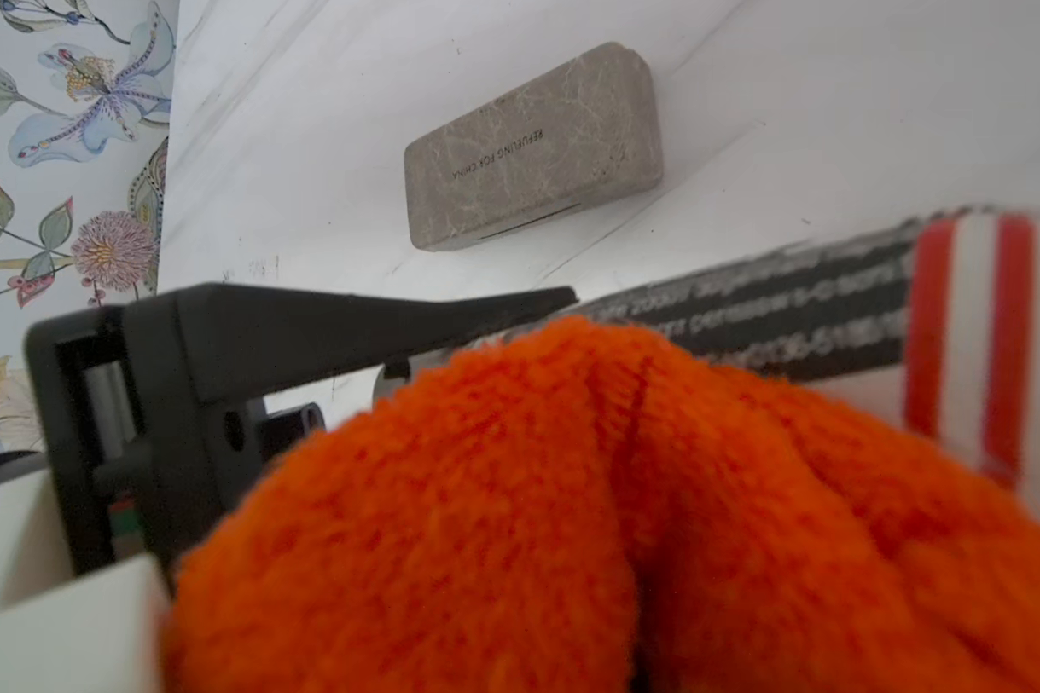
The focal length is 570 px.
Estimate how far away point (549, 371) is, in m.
0.069
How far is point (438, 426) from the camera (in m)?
0.064
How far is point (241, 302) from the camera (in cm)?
10.6
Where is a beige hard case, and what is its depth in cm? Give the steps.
Pixel: (534, 147)
Edge pixels: (511, 90), (550, 218)
Size in pixels = √((550 − 511)² + (218 − 90)²) = 134 px
Actual size ≈ 7.0 cm
Depth = focal length × actual size ÷ size in pixels = 570 × 7.0 ÷ 134 = 29.8 cm
